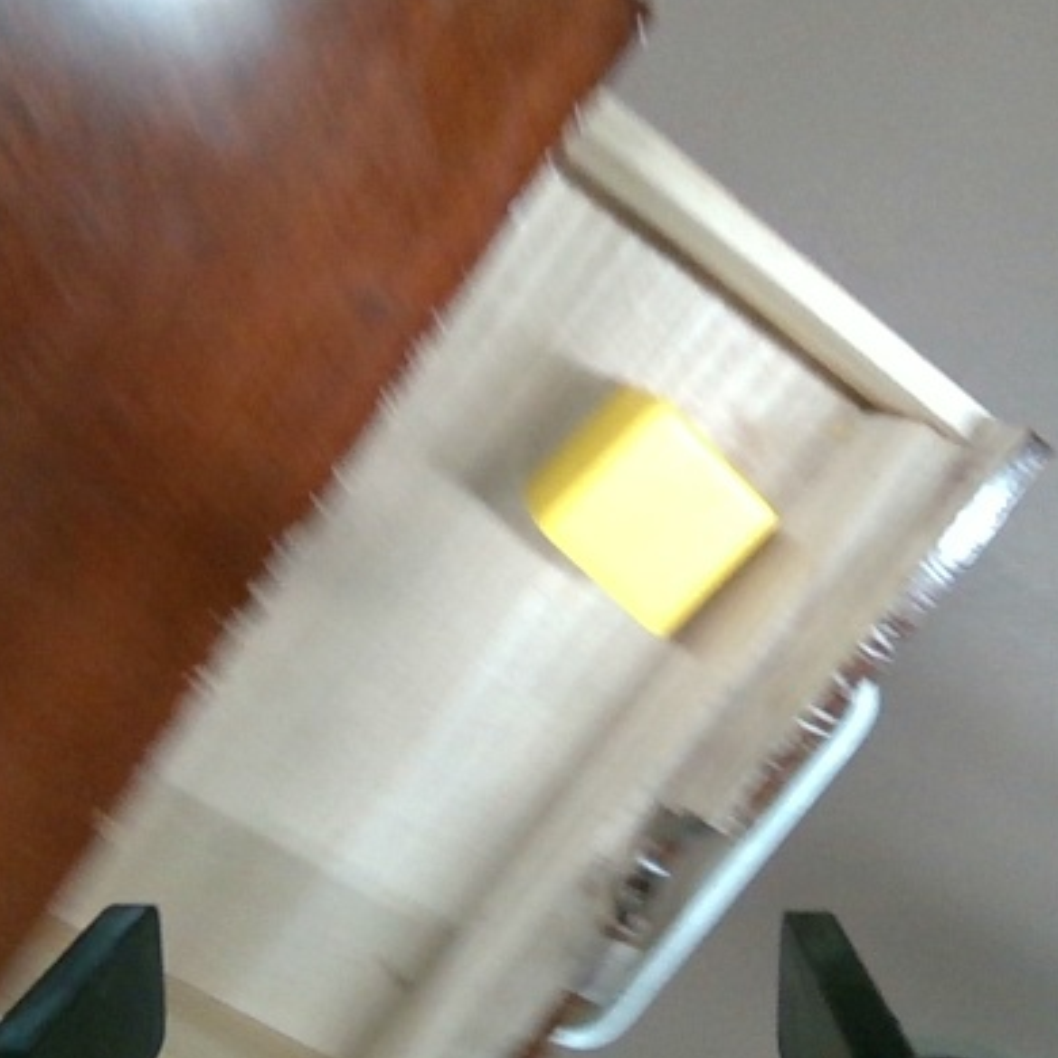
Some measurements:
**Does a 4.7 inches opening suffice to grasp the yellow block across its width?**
Yes

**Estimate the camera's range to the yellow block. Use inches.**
11.6 inches

